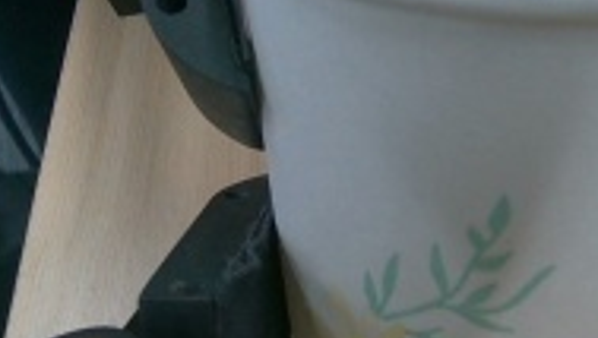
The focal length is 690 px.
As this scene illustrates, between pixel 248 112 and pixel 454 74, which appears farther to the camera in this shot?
pixel 248 112

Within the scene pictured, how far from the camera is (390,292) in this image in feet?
0.229

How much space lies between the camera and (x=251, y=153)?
0.233 m

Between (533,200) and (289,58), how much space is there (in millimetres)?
26

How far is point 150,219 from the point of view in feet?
0.738

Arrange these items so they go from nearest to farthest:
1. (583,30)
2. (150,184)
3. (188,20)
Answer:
(583,30) < (188,20) < (150,184)

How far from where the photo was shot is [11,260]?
0.279 metres

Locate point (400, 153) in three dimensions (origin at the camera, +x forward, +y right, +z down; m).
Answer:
(0.060, 0.009, -0.001)

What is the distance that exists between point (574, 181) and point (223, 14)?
0.060 metres

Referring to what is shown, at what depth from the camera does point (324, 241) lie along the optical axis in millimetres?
73

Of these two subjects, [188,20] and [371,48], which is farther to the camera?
[188,20]

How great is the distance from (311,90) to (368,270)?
0.020 metres

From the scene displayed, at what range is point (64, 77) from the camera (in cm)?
27.5

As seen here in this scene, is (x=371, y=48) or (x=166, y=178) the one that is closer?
(x=371, y=48)

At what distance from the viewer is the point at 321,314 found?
3.15 inches

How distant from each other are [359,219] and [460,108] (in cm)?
1.7

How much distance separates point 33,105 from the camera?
48.9 centimetres

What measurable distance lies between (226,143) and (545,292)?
0.596 feet

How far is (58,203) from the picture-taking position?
9.34 inches

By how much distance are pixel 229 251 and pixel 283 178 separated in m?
0.011

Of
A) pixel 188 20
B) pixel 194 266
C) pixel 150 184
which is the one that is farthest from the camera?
pixel 150 184

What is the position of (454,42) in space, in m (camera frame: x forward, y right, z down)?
(0.052, 0.012, -0.010)

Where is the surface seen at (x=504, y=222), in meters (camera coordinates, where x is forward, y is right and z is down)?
(0.060, 0.019, 0.005)
